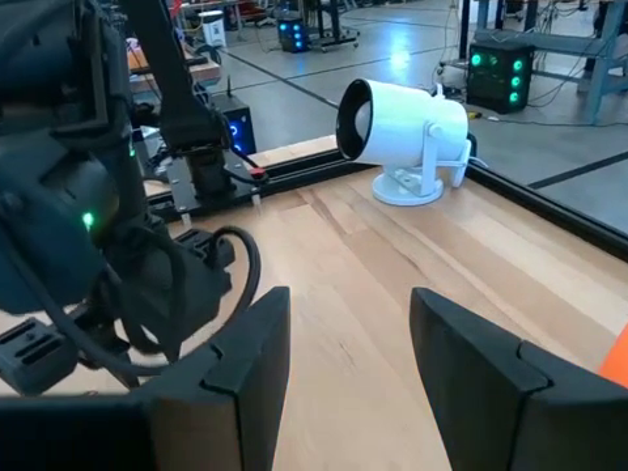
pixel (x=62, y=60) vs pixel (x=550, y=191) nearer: pixel (x=62, y=60)
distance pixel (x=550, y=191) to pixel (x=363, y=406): 2250mm
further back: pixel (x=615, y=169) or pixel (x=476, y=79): pixel (x=476, y=79)
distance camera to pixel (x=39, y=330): 262mm
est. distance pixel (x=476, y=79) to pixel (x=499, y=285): 3427mm
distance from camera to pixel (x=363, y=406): 336mm
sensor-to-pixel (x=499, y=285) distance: 436mm
